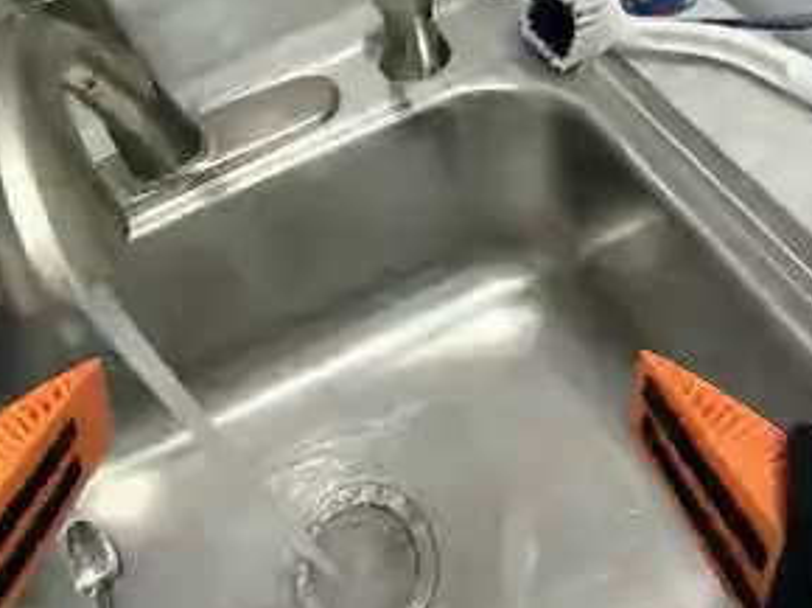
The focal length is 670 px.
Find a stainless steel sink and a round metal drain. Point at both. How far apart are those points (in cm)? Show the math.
Stainless steel sink: at (592, 362), depth ≈ 53.7 cm
Round metal drain: at (368, 570), depth ≈ 50.7 cm
Gap in the image plane ≈ 23.5 cm
Depth gap = 53.7 − 50.7 = 3.0 cm
Straight-line distance = √(gap in the image plane² + depth gap²) = √(23.5² + 3.0²) = 23.7 cm
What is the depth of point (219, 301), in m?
0.517
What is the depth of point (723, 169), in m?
0.395
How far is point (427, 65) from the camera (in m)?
0.486
